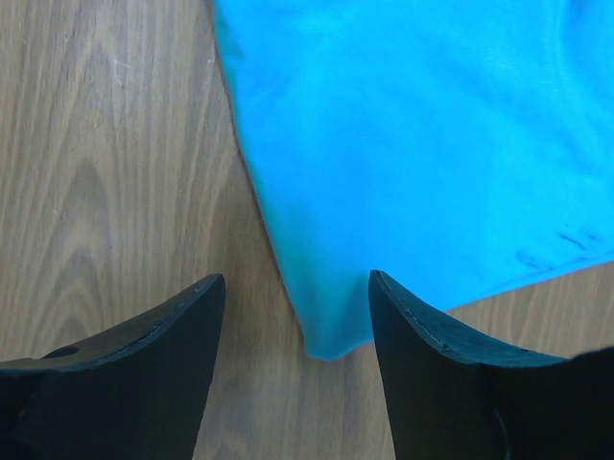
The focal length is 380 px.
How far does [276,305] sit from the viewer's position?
0.170m

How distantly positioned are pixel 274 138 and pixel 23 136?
9.8cm

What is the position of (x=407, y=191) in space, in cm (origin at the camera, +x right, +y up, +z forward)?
(4.5, 1.9, 17.2)

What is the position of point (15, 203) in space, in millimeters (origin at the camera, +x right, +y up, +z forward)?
(-116, 12, 148)

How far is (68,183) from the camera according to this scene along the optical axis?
151 mm

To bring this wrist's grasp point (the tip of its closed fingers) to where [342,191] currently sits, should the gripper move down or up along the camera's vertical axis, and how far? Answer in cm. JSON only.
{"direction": "up", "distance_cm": 3.7}

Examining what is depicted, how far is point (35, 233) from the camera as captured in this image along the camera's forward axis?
0.494 feet

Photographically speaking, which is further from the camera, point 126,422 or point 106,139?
point 106,139

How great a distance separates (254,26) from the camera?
0.507ft

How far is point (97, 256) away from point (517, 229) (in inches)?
7.50

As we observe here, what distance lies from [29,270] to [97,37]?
0.097 metres

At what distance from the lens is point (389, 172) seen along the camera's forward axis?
0.557ft

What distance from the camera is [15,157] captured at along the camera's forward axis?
0.147 m

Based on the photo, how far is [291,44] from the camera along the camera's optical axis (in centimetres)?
15.8

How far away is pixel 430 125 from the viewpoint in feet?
0.561

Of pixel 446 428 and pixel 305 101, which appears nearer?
pixel 446 428

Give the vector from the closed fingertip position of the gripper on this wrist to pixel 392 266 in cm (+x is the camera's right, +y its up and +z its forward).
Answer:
(4.4, 0.4, 2.5)

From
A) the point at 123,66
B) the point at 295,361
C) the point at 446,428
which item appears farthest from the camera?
the point at 295,361

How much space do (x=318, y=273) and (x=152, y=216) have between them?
2.95 inches

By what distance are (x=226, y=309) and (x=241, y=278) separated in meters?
0.015

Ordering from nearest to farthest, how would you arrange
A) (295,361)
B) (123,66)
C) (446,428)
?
(446,428) → (123,66) → (295,361)

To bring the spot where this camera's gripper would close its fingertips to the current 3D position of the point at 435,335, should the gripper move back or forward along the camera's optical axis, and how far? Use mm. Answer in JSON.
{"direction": "back", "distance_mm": 65}

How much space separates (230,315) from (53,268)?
7.4 centimetres

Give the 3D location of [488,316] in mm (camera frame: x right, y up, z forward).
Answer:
(90, -42, 189)

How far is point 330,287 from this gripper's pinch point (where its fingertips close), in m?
0.025

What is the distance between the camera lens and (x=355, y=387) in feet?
0.591
